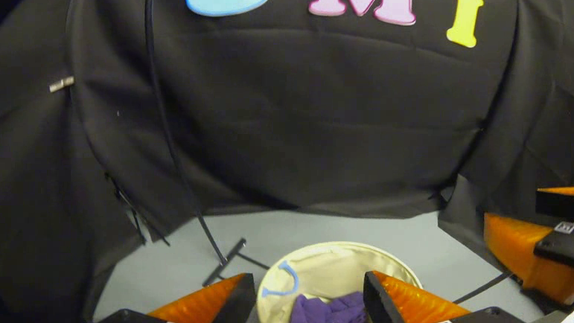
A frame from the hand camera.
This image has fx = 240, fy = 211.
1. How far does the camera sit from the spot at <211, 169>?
95.8 cm
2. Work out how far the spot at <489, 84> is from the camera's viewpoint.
66.5 cm
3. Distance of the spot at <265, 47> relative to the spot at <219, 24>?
16.8 cm
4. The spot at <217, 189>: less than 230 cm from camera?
Yes
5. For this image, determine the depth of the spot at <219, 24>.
59.3 cm
